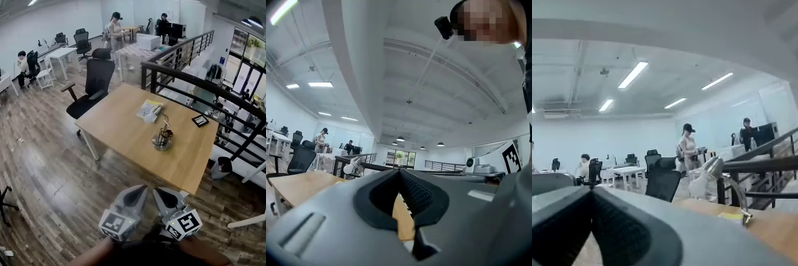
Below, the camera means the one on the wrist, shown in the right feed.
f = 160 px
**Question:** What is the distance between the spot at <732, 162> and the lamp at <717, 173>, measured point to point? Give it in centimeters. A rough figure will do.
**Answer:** Looks like 100 cm.

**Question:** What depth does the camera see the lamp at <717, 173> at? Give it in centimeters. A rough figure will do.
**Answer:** That's 49 cm.

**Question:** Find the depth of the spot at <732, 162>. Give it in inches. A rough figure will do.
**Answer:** I'd say 55 in.

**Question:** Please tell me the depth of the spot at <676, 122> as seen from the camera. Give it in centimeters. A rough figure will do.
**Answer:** Looks like 724 cm.

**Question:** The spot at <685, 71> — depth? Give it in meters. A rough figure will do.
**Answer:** The camera is 5.16 m from the spot at <685, 71>.

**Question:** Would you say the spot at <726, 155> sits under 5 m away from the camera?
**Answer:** Yes

